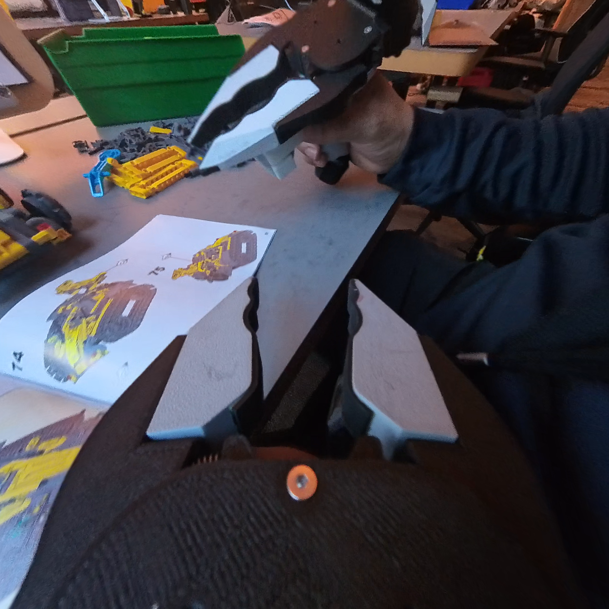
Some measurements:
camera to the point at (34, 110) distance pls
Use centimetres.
32.8
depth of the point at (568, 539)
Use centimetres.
10.9
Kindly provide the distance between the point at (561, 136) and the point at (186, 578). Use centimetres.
37.3
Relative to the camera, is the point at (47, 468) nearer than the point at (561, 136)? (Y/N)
Y
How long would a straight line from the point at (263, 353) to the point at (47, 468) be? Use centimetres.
10.7
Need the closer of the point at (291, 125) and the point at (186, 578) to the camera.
point at (186, 578)
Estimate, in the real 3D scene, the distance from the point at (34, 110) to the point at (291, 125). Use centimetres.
38.9
